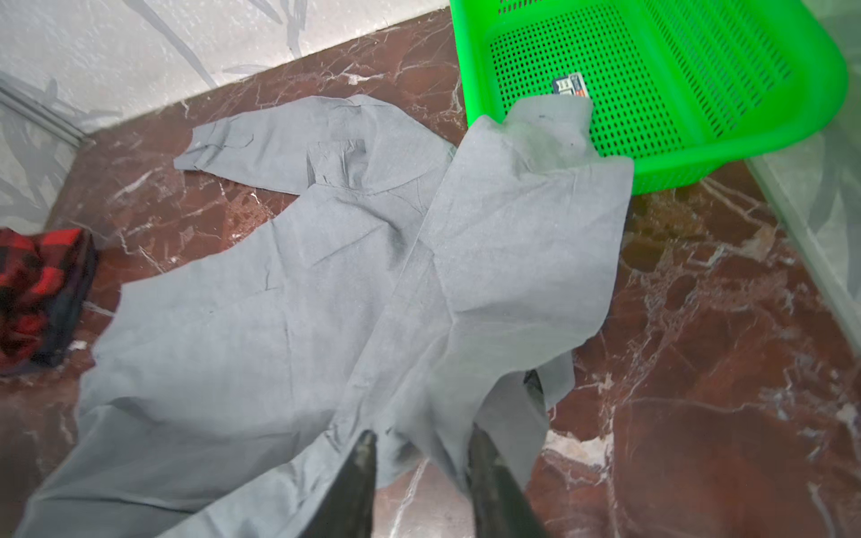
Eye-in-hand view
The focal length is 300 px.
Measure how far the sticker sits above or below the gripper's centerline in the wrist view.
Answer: I'd say 11.3 cm up.
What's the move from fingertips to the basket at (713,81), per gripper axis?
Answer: It's 29.8 cm right, 11.0 cm up and 28.5 cm forward.
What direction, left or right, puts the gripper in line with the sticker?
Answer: Right, that's it.
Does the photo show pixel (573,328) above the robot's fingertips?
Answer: Yes.
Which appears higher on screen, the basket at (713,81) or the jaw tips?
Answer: In the picture, the basket at (713,81) appears higher than the jaw tips.
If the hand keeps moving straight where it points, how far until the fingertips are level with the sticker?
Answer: Something like 37.8 cm.
